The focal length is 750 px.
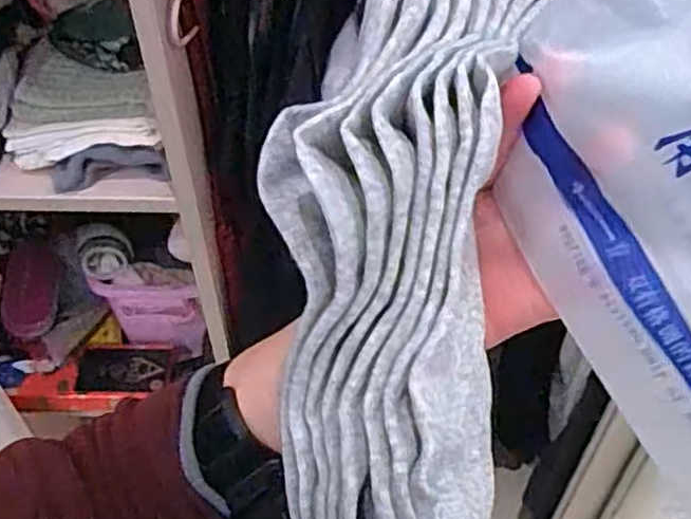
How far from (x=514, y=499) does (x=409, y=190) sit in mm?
1258

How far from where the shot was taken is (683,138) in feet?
0.780

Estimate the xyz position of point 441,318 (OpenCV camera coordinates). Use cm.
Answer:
(2.9, 1.8, 23.2)

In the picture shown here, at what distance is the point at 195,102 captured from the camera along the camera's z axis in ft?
2.374

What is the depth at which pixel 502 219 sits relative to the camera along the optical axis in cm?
29.4

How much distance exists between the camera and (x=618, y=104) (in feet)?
0.813

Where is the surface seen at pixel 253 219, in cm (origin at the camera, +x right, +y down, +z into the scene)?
(-9.9, -4.3, 78.9)

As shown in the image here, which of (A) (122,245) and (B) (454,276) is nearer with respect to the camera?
(B) (454,276)

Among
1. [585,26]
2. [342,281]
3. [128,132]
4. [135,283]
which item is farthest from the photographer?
[135,283]

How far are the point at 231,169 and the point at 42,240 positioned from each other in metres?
0.469

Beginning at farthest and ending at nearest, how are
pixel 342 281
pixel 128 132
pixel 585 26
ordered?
pixel 128 132
pixel 585 26
pixel 342 281

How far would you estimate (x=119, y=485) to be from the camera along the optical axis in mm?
336

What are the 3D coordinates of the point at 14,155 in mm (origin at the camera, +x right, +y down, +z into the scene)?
(-340, -107, 739)

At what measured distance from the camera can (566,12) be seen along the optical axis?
0.256 m

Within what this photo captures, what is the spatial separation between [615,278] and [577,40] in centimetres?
8.0

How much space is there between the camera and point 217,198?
2.564ft

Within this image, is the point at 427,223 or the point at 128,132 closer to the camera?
the point at 427,223

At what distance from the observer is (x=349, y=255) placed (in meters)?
0.229

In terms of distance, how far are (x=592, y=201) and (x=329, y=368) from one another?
10.6cm

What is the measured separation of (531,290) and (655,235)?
52 millimetres

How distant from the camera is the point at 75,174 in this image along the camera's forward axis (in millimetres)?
719

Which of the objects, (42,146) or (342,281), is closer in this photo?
(342,281)

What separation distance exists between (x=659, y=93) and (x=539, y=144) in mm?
41
